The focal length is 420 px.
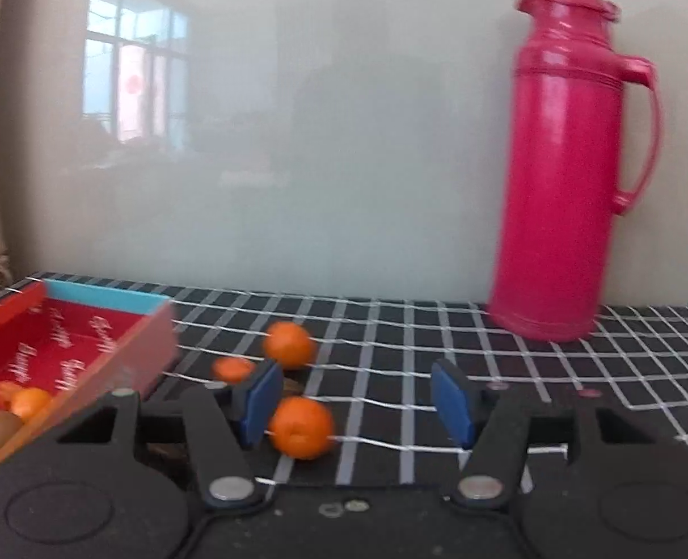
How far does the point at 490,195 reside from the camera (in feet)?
1.578

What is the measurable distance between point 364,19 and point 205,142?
0.819ft

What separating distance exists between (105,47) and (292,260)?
417mm

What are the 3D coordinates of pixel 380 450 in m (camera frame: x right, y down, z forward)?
(0.023, 0.113, 0.264)

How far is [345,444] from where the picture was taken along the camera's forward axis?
0.268m

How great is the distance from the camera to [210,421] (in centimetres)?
7.8

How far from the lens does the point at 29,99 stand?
19.69 inches

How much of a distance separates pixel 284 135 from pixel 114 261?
32.1cm

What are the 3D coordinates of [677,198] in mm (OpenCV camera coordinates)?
(461, -109, 443)

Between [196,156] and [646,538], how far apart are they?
0.557 meters

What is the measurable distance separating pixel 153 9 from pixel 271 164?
28.6 centimetres

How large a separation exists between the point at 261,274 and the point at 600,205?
0.413m

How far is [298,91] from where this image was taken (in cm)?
46.8

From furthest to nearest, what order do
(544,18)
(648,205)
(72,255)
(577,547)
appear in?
1. (72,255)
2. (648,205)
3. (544,18)
4. (577,547)

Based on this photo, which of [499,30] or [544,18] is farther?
[499,30]

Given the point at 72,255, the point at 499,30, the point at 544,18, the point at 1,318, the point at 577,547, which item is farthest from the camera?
the point at 72,255

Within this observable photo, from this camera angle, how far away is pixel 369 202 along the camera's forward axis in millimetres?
501

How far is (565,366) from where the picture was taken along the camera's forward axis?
13.98 inches

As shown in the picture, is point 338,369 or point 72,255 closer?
point 338,369

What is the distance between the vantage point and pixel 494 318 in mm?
448

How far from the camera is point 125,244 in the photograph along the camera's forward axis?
1.830 feet

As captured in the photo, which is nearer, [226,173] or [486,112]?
[486,112]

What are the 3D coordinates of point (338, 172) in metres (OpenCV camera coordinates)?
(-0.007, -0.127, 0.494)
